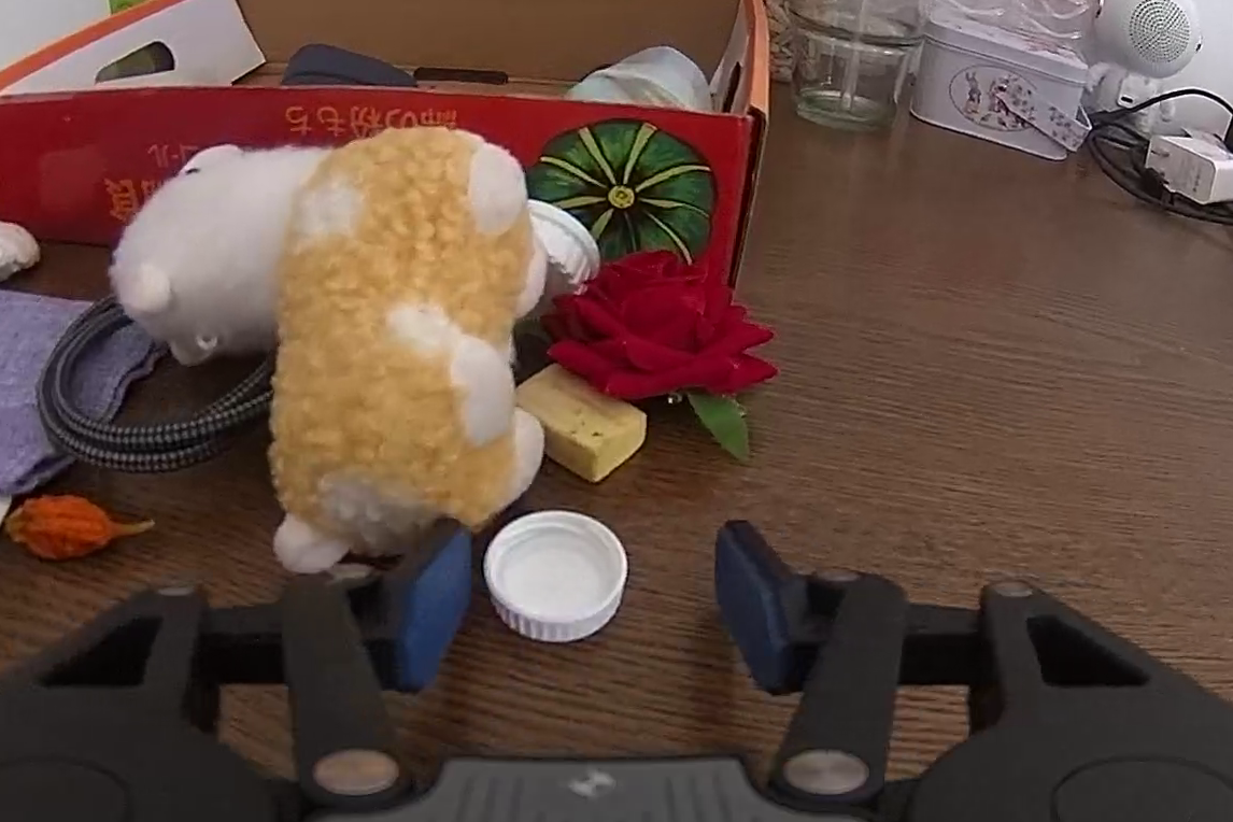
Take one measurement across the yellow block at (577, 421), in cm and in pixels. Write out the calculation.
Actual size ≈ 2.1 cm
Opposite edges: (555, 462), (595, 389)
Apparent size = √((595 - 555)² + (462 - 389)²) = 83 px
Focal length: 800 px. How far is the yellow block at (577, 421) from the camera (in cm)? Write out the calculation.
Distance from the camera = focal length × actual size / apparent size = 800 × 2.1 / 83 = 20.2 cm
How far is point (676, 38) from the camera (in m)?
0.417
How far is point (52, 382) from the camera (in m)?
0.188
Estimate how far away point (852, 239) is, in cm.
31.2
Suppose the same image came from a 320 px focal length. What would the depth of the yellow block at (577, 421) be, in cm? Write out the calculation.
Distance from the camera = focal length × actual size / apparent size = 320 × 2.1 / 83 = 8.1 cm
